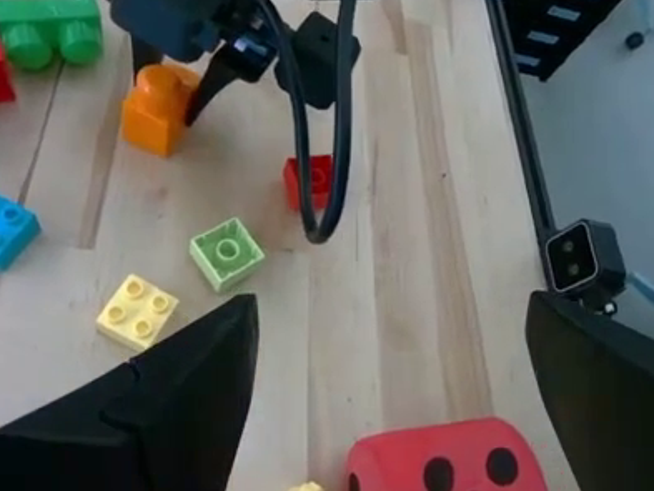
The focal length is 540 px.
left/right shift for the red block located at (x=446, y=470) ... 0.034 m to the right
the yellow block located at (x=132, y=320) left/right of gripper ... Left
the yellow block located at (x=132, y=320) approach depth from the jaw tips ... 0.157 m
